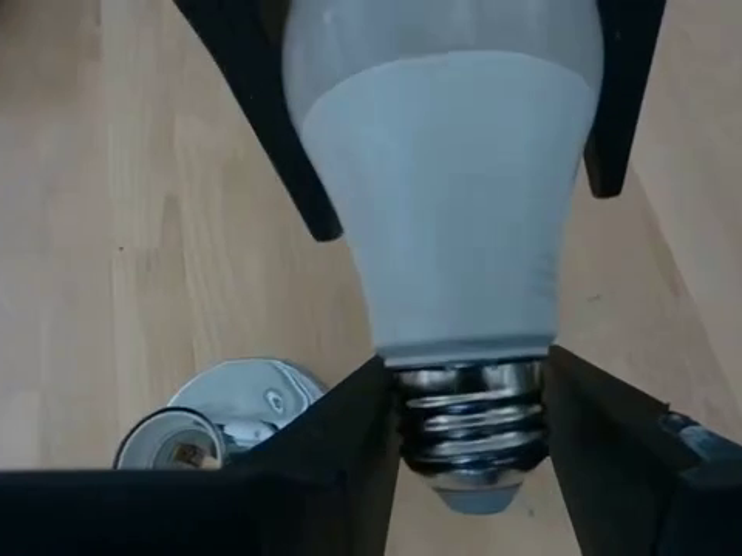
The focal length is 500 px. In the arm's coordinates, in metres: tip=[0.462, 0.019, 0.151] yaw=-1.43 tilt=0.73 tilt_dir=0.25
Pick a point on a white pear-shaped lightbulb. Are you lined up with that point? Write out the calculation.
White pear-shaped lightbulb: pixel (447, 232)
Spot straight below the gripper: (474, 370)
Gap right in the picture: about -0.003 m
Gap up in the picture: about 0.016 m
Picture right, in the arm's axes = (cos(yaw), sin(yaw)) = (cos(-1.43), sin(-1.43)) = (0.140, -0.990)
Picture up, in the arm's axes = (-sin(yaw), cos(yaw)) = (0.990, 0.140)
Move = gap right * picture right + gap up * picture up = -0.003 * (0.140, -0.990) + 0.016 * (0.990, 0.140) = (0.015, 0.005) m
Goal = tip + move = (0.462, 0.019) + (0.015, 0.005) = (0.477, 0.024) m
Length of the move = sqrt(0.015^2 + 0.005^2) = 0.016 m
Lined up (within 0.02 m)? 0.016 < 0.02, so yes
